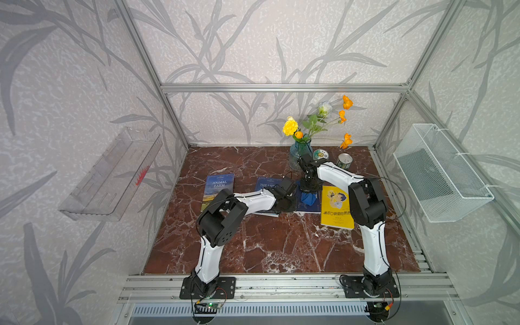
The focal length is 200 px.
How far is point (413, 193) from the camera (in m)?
0.789
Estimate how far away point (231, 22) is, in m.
0.776
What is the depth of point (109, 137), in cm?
69.7
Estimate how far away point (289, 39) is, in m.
0.828
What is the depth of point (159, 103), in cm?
98.9
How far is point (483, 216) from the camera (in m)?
0.651
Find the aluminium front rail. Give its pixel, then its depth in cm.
(424, 287), 77.1 cm
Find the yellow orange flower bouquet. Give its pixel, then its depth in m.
(313, 123), 0.946 m
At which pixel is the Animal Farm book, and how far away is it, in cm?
(217, 182), 104.9 cm
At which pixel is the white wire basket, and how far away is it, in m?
(452, 195), 0.612 m
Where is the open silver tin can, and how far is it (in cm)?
(344, 158), 109.4 cm
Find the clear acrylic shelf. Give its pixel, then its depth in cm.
(106, 190), 68.6 cm
